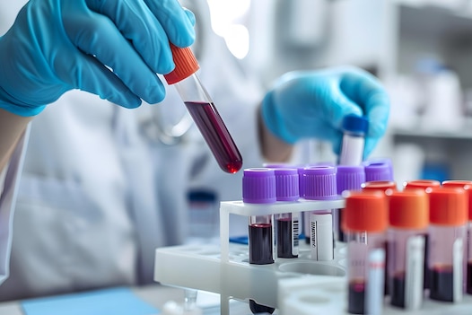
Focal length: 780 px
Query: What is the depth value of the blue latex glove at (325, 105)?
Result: ~22.1 inches
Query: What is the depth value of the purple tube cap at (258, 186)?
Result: ~15.5 inches
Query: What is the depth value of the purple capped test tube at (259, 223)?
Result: ~16.1 inches
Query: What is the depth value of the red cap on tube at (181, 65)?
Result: ~16.6 inches
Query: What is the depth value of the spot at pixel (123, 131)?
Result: ~23.0 inches
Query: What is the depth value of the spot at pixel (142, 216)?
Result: ~23.2 inches
